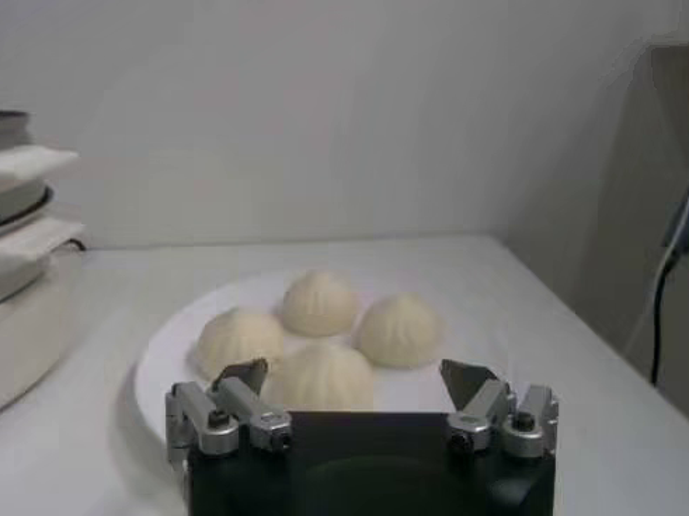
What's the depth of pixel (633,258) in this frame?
75.8 cm
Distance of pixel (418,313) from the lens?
41.3 cm
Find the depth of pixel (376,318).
41.4 cm
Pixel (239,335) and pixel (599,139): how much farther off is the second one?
28.9 cm
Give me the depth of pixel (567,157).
68.2 cm
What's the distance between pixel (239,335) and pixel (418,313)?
15.8 cm
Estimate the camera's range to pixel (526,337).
48.4 cm
